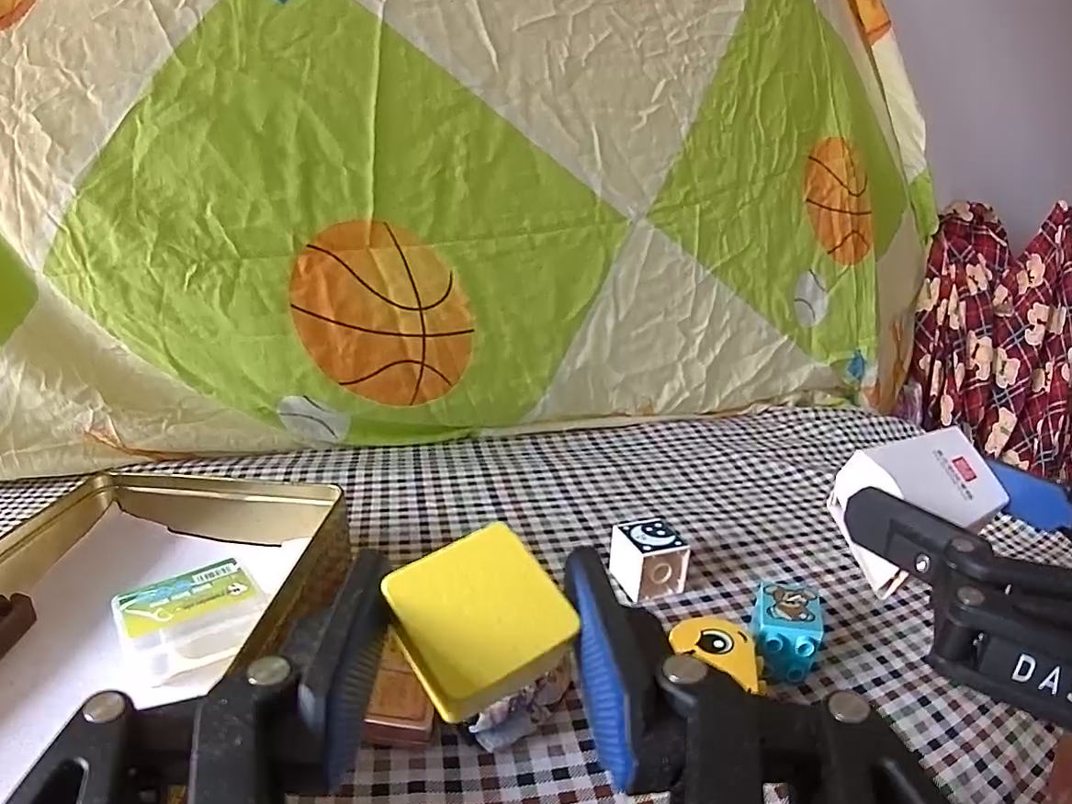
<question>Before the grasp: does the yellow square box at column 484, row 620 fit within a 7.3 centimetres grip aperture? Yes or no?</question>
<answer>Yes</answer>
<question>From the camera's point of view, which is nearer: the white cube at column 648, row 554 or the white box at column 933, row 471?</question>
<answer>The white box</answer>
